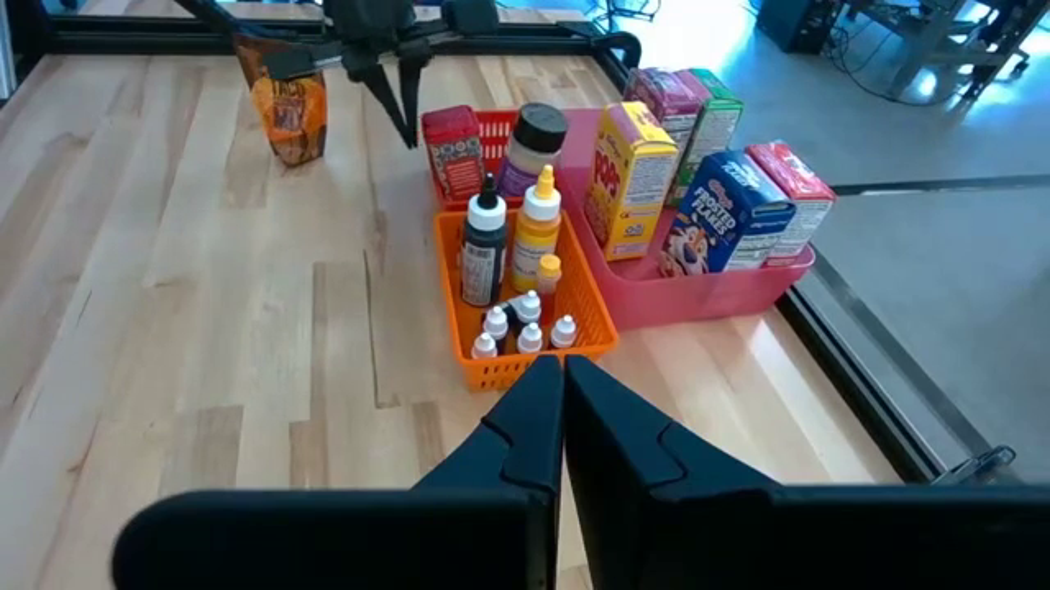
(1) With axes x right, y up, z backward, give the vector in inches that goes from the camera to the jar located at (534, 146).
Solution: (0.4, 4.8, -17.4)
